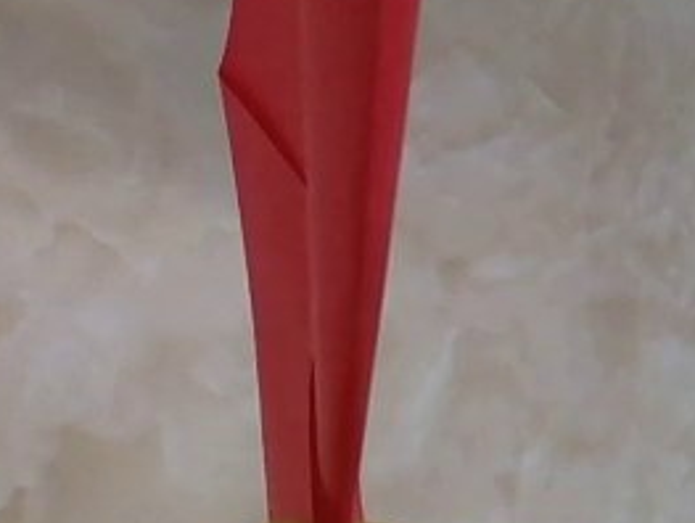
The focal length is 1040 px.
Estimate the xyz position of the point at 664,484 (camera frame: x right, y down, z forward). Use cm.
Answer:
(12.2, 8.5, 40.8)

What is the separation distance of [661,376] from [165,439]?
209 mm

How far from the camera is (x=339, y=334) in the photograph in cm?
7.4

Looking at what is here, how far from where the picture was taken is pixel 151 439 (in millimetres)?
272

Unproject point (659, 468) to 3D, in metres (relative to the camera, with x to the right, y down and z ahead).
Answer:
(0.119, 0.078, 0.405)

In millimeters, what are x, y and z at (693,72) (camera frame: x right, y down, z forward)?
(131, -72, 393)

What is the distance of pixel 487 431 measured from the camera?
1.138 feet

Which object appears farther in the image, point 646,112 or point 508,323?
point 646,112

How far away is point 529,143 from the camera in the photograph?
0.34m

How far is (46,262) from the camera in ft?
0.82

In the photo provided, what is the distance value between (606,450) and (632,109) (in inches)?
4.88

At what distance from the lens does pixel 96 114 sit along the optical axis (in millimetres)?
252

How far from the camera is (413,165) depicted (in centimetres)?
31.5

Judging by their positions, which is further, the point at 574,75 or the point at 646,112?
the point at 646,112

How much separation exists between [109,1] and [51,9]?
0.050 ft

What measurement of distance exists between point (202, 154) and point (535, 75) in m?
0.13

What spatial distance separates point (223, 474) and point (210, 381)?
26 mm

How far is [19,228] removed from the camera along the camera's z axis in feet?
0.80

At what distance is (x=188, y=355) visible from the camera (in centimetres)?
27.6

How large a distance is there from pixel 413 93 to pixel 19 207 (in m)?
0.12
